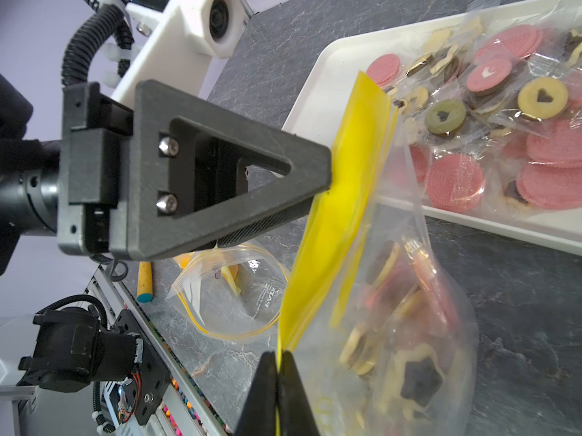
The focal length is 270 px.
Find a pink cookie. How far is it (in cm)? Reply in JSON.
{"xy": [577, 143], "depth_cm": 19.1}
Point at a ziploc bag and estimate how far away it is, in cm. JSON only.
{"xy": [228, 289], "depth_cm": 35.7}
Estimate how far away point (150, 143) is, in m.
0.095
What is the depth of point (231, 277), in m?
0.361
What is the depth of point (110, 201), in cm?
9.5
